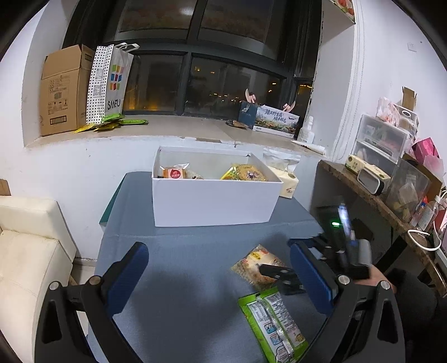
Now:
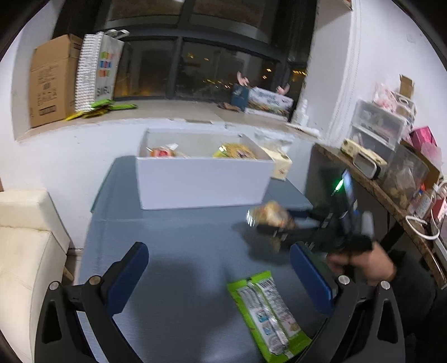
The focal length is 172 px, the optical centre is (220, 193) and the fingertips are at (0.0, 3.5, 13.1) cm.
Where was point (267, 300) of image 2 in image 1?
[275, 313]
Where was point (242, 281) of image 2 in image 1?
[251, 295]
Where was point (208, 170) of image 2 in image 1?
[220, 192]
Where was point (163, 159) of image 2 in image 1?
[177, 180]
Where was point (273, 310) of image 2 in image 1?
[279, 322]
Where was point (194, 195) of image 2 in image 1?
[205, 215]
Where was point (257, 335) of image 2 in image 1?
[265, 346]
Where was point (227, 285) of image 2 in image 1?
[237, 300]
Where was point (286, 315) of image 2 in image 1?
[292, 327]
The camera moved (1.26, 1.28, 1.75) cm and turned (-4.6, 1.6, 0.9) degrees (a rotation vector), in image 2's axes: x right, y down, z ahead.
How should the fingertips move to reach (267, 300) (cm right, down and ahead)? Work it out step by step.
Same point in image 1: (275, 313)
Lens distortion: too large to triangulate
Depth by eye ≈ 20.7 cm
Right of the camera ≈ 6.8 cm
Down from the camera ≈ 15.5 cm
From the fingertips = (right, down, depth) − fingertips = (6.8, 15.5, 20.7) − (0.0, 3.5, 13.1) = (6.8, 12.0, 7.6) cm
Between the fingers? no
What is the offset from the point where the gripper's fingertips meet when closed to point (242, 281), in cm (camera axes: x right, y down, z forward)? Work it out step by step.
Same point in image 1: (251, 295)
Lens distortion: too large to triangulate
Depth by eye ≈ 23.6 cm
Right of the camera ≈ 3.3 cm
Down from the camera ≈ 13.3 cm
From the fingertips = (right, down, depth) − fingertips = (3.3, 13.3, 23.6) − (0.0, 3.5, 13.1) = (3.3, 9.8, 10.5) cm
Between the fingers? no
